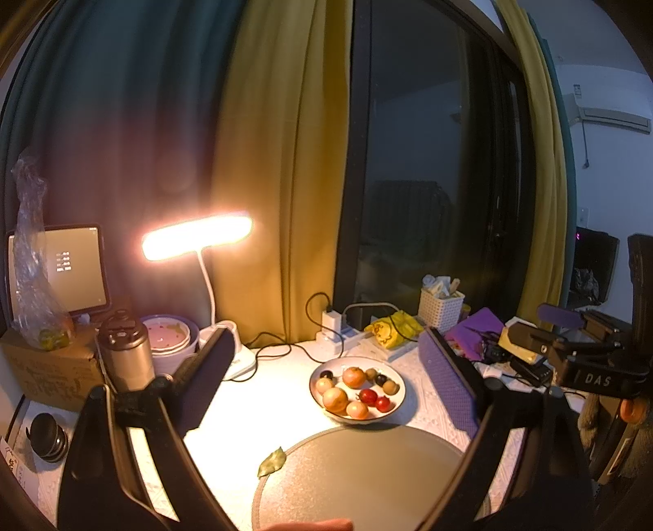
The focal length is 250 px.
(1) Relative to the camera, is the white plate at 393,408 nearer than the dry leaf at 271,461? Answer yes or no.
Solution: No.
(2) How far apart are the white plate at 393,408 and the steel flask at 126,351 in real space, point to point? Report lengths in meters.
Solution: 0.428 m.
(3) Looking at this photo, what's the depth of the lit desk lamp at 196,237? Report lengths in meters.
Solution: 0.298 m.
